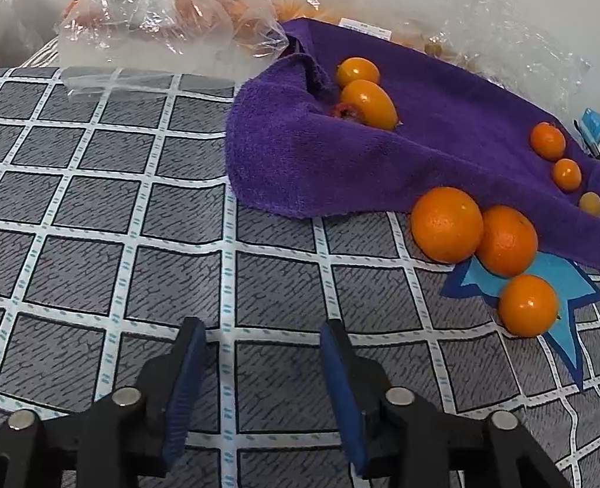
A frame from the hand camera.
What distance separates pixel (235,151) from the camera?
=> 15.0 centimetres
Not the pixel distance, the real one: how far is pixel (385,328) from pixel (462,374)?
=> 4.0 centimetres
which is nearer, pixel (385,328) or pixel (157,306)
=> pixel (157,306)
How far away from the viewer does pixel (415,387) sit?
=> 12.7 centimetres
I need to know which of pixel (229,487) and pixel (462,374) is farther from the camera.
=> pixel (462,374)
